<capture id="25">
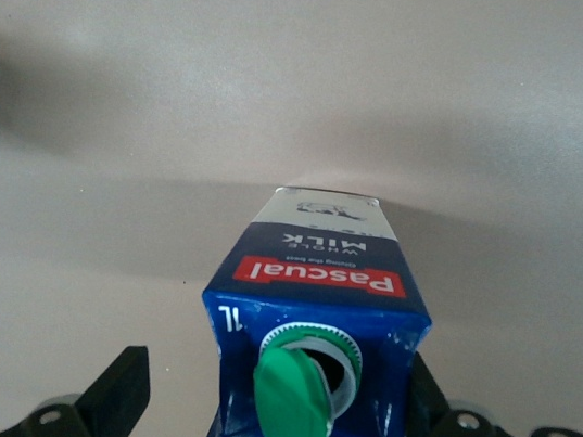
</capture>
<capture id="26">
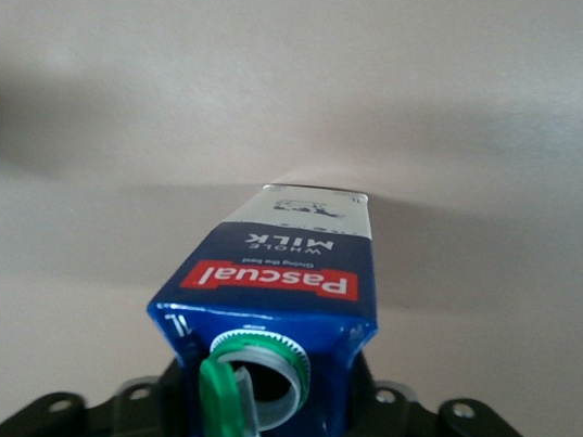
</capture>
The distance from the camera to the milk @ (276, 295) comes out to 12.3 cm.
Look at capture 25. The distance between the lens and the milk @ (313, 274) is 14.7 cm.
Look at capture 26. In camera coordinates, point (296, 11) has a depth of 27.5 cm.
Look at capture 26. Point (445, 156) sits 29.0 cm from the camera.
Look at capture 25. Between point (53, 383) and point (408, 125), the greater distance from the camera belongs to point (53, 383).
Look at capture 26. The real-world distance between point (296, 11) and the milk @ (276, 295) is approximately 22.1 cm.
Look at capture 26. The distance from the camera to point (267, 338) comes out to 11.6 cm.
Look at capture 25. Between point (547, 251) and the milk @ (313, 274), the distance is 24.0 cm.
